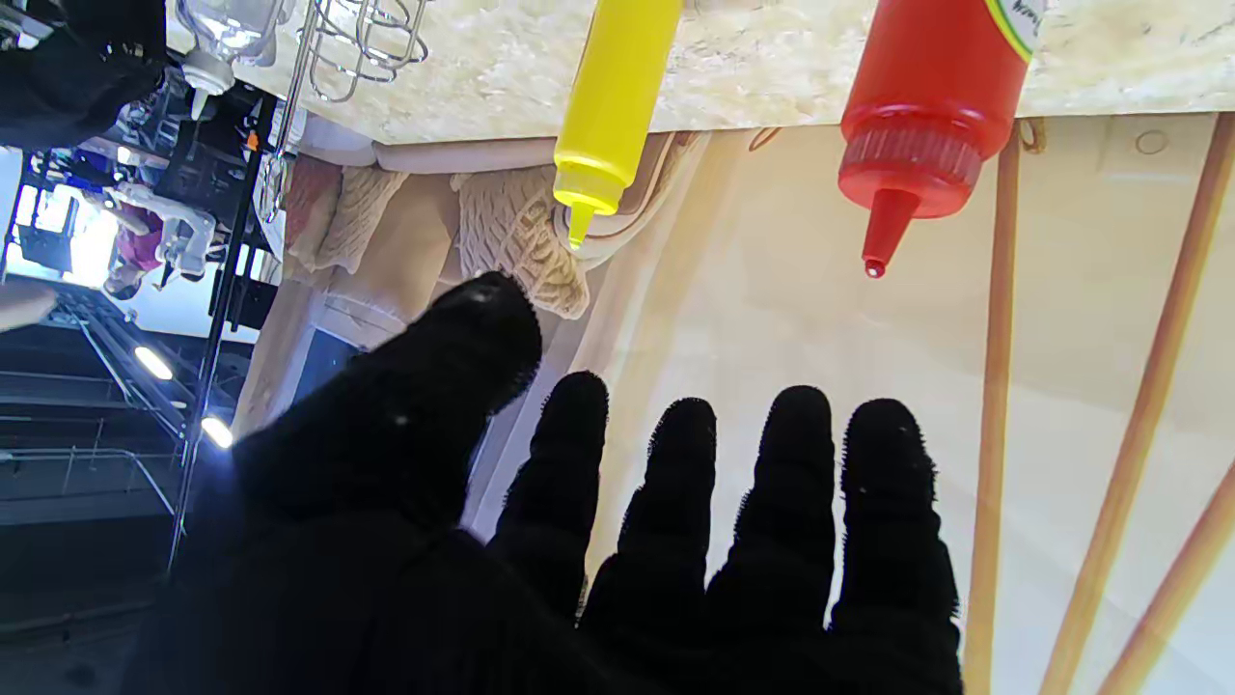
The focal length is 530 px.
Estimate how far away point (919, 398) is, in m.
0.350
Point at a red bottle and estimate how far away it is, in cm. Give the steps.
Location: (927, 106)
Opposite edges: (846, 107), (1000, 151)
Span in pixels = √((1000 - 846)² + (151 - 107)²) = 160 px
Physical span ≈ 4.5 cm
Depth = focal length × physical span / span in pixels = 530 × 4.5 / 160 = 14.9 cm
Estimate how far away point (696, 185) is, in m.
0.463
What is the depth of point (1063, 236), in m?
0.325
